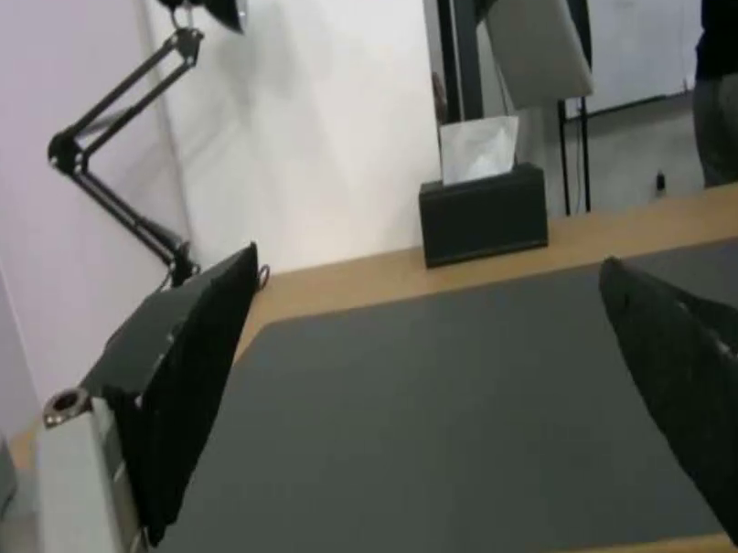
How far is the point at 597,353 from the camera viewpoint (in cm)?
38.9

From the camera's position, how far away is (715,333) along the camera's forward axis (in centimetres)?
8.2

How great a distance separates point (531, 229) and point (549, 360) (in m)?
0.325

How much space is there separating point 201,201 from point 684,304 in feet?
3.049

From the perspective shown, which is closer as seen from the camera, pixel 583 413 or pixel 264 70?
pixel 583 413

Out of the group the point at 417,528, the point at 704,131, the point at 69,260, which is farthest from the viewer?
the point at 704,131

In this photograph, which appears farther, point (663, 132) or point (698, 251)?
point (663, 132)

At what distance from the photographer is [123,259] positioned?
0.932 m

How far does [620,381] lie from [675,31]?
2.862m

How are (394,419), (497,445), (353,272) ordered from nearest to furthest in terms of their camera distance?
(497,445) → (394,419) → (353,272)

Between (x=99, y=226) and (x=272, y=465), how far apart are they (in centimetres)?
75.7

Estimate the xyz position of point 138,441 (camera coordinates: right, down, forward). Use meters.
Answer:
(-0.040, 0.021, 0.079)

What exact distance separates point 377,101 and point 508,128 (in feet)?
0.815

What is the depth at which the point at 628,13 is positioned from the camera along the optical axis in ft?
8.143

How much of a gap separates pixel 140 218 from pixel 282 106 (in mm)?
296

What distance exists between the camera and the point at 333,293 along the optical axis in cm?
72.5

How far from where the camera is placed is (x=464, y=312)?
21.09 inches

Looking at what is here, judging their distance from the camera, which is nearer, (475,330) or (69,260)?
(475,330)

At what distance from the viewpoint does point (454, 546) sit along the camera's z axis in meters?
0.260

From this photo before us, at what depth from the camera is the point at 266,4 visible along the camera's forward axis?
0.833 metres

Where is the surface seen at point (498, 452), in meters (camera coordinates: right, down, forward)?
(0.094, 0.095, 0.314)

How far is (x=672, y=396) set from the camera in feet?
0.307

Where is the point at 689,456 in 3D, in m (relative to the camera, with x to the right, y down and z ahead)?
(0.067, 0.028, 0.089)
